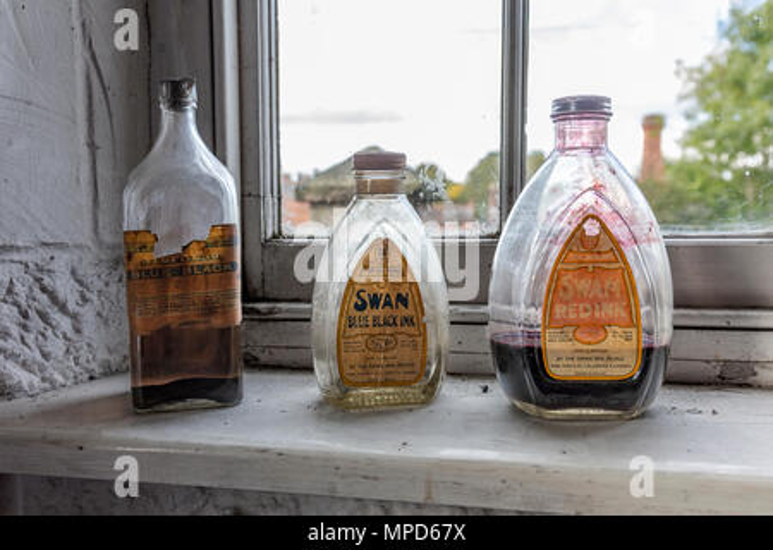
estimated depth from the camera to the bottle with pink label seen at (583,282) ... 23.4 in
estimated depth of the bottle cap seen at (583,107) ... 23.5 in
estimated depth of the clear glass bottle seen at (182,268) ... 24.1 in
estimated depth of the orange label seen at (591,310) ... 23.3 in
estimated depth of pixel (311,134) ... 29.8 in
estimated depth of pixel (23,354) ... 25.3 in
